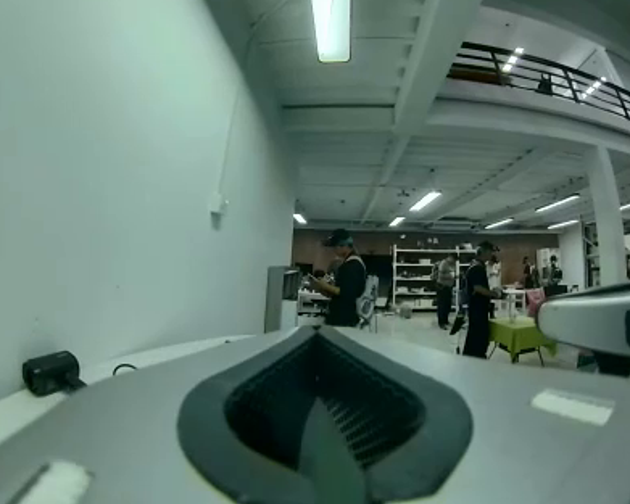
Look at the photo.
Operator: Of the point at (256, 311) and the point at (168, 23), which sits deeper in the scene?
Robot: the point at (256, 311)
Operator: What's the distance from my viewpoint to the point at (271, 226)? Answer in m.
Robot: 2.20 metres
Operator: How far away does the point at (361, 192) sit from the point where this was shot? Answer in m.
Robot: 4.23 metres
